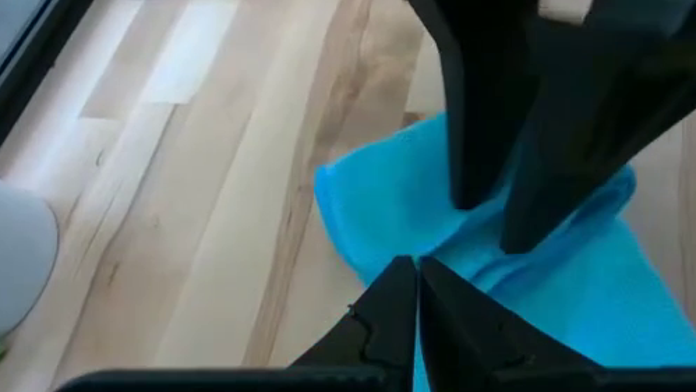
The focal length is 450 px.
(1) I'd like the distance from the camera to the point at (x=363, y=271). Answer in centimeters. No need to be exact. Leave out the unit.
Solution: 17
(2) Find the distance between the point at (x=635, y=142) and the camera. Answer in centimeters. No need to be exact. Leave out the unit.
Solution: 11
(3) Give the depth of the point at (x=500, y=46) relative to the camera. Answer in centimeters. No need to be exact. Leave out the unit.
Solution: 14
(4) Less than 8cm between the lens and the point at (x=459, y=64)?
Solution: No
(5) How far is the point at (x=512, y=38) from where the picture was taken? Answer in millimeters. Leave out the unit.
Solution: 144
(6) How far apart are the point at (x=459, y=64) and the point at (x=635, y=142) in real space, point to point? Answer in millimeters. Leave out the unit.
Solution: 55
